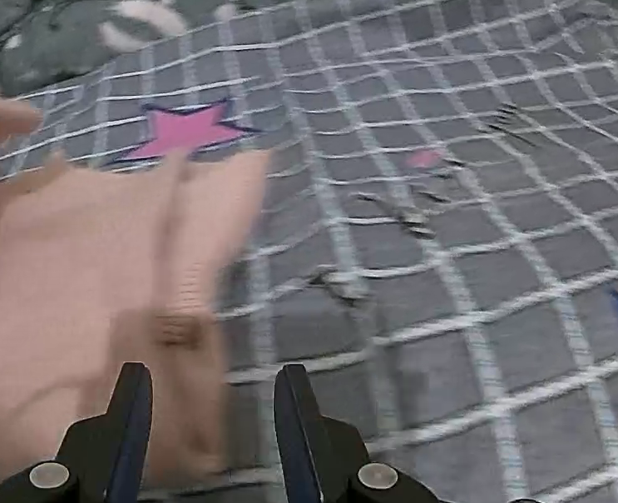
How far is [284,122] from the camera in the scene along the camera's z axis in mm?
378

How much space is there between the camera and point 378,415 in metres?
0.178

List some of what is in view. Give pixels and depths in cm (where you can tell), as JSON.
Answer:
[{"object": "pink sweater", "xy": [36, 299]}, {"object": "grey checked cover", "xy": [453, 182], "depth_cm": 28.5}]

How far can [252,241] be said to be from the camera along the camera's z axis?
0.868ft

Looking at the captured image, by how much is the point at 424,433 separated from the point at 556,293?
0.276ft

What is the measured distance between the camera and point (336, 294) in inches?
8.66

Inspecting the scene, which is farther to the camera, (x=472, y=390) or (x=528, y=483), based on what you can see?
(x=472, y=390)

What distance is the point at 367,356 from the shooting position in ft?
0.639

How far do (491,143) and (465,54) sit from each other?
163 mm

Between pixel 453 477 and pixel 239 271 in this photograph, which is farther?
pixel 239 271

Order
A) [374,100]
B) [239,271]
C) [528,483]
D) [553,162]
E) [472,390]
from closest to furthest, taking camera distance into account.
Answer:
[528,483], [472,390], [239,271], [553,162], [374,100]

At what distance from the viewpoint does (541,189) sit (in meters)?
0.267

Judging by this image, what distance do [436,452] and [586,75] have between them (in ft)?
1.235

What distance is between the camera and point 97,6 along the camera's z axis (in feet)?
1.646

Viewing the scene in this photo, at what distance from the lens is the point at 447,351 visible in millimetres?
190

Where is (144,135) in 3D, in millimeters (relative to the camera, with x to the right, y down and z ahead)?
(-140, -101, 419)

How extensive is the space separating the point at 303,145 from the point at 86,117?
0.237 m

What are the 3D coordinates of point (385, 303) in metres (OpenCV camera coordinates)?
(0.032, 0.021, 0.212)
